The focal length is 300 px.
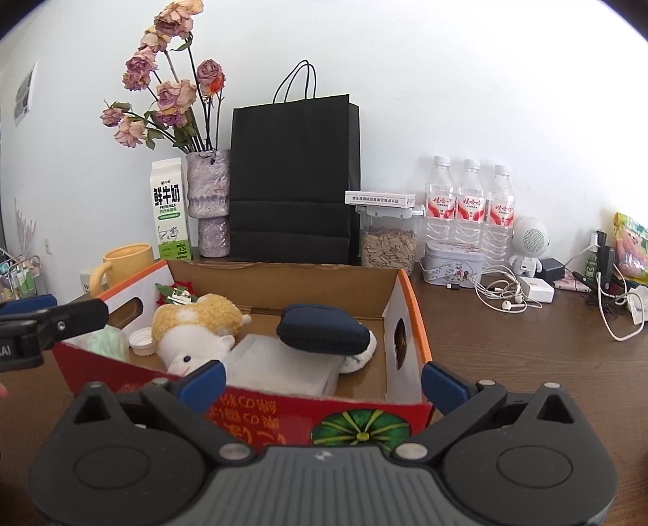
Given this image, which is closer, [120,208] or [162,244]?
[162,244]

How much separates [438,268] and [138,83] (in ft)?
2.42

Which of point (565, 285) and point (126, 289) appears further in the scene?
point (565, 285)

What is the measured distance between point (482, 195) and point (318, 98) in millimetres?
355

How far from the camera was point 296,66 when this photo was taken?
487 millimetres

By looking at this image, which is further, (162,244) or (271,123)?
(162,244)

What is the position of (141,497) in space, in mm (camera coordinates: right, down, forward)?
(-32, 36, 36)

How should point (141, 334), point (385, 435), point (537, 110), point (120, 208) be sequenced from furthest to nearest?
1. point (120, 208)
2. point (537, 110)
3. point (141, 334)
4. point (385, 435)

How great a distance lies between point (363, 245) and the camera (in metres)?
0.53

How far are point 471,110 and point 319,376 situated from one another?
58.7 centimetres

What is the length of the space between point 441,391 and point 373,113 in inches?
23.46

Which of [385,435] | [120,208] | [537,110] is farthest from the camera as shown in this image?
[120,208]

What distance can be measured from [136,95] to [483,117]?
96.5 cm

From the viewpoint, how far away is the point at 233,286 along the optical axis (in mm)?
391

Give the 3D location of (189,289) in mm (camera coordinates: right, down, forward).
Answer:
(-184, -5, 382)

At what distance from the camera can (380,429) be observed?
157 mm

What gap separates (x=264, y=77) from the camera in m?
0.56

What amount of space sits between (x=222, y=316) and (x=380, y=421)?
203 mm

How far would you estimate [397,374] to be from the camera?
0.784ft

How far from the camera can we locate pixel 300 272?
1.214ft

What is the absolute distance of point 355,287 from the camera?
366mm

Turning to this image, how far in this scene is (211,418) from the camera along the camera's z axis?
0.571ft

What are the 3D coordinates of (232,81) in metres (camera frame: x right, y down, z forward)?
(-0.228, -0.518, 0.579)
